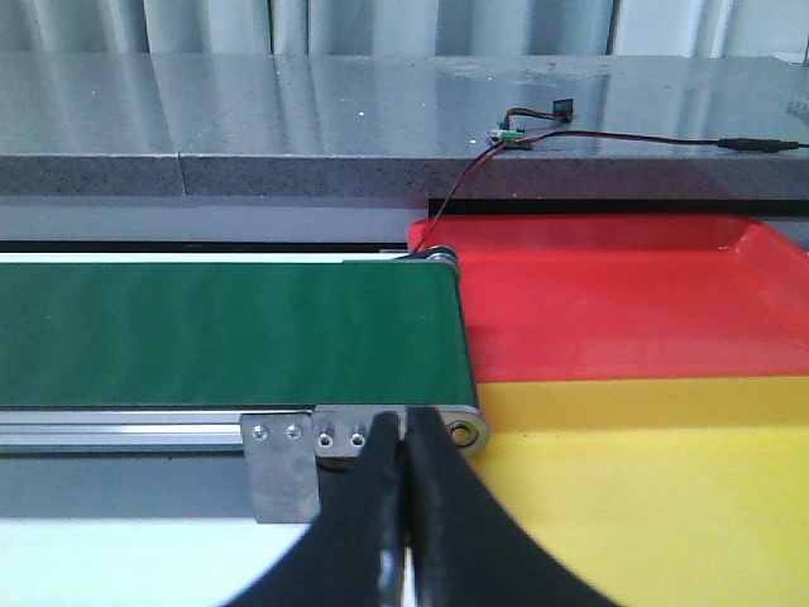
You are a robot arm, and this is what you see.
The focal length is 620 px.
Required end-effector translation to the yellow tray seen at 664,487?

Right: 0.135 m; down: 0.143 m; forward: 0.177 m.

Robot, is the red tray seen at 571,296 under 0.2 m from your finger tips?

No.

